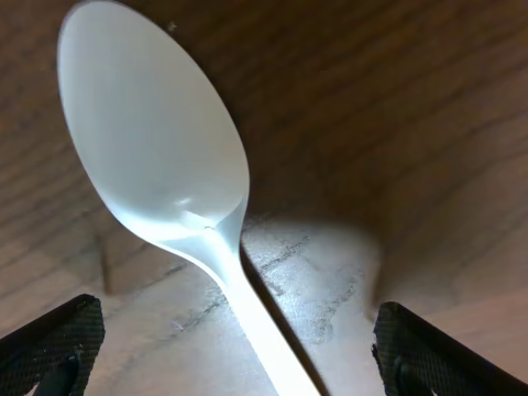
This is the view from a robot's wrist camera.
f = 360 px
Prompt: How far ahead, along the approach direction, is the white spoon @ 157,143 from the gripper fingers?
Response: 1.2 centimeters

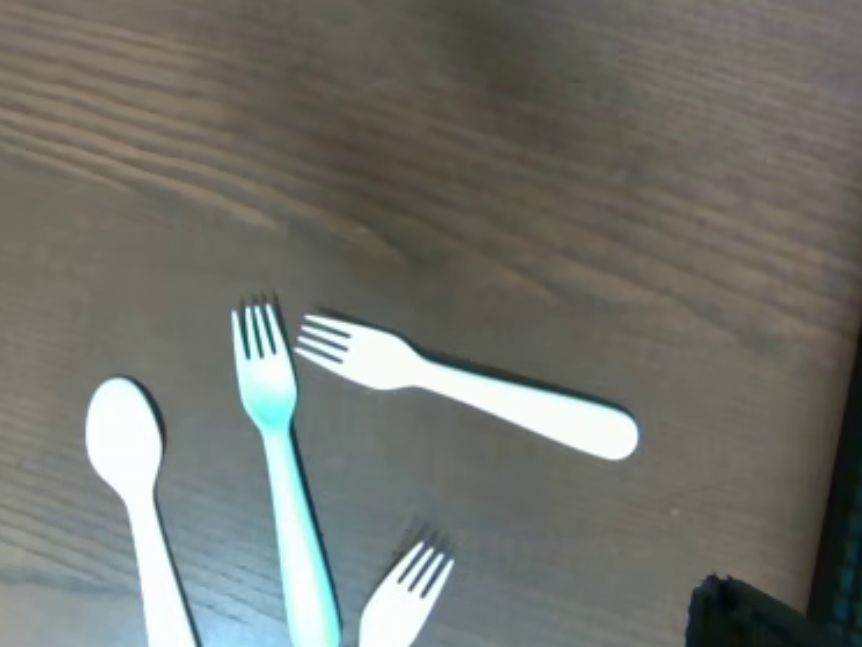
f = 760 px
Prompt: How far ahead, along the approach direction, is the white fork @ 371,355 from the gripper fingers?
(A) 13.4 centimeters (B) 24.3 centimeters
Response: (B)

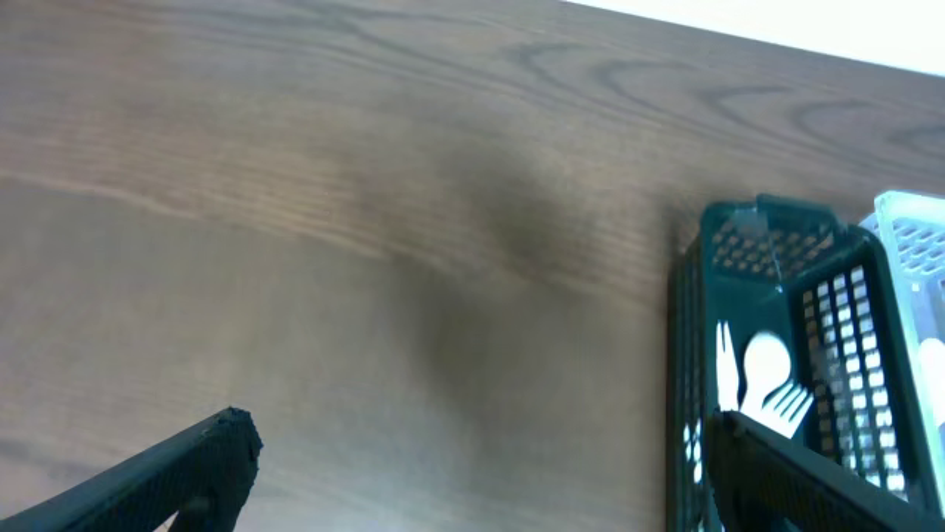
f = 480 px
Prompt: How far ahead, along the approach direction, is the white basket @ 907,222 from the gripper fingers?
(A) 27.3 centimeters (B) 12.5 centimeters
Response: (A)

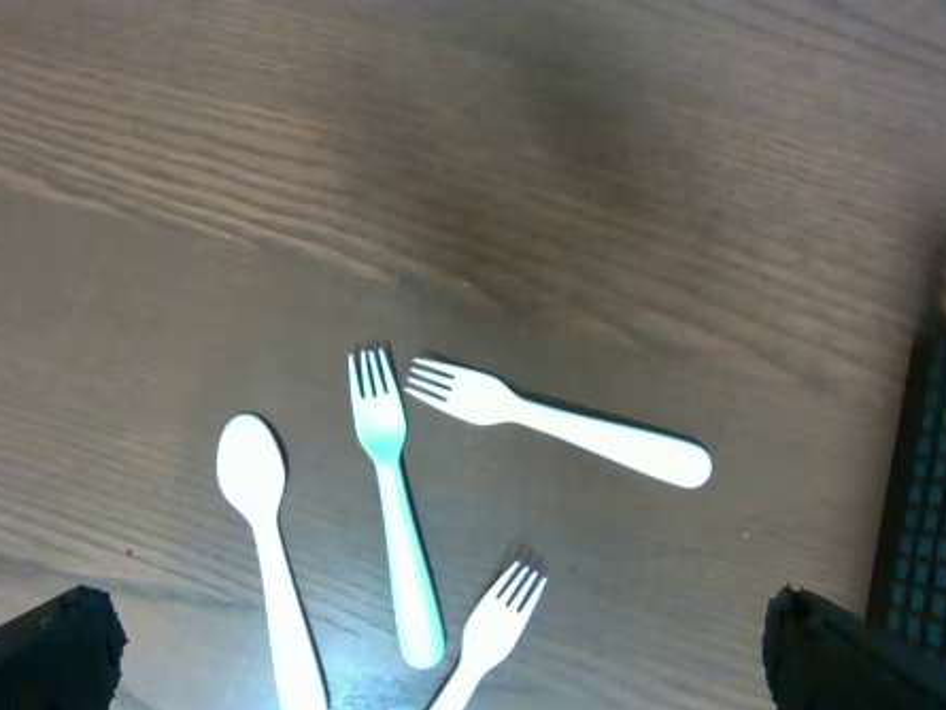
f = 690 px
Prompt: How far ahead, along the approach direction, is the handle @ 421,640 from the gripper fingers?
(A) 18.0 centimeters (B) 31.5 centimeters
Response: (A)

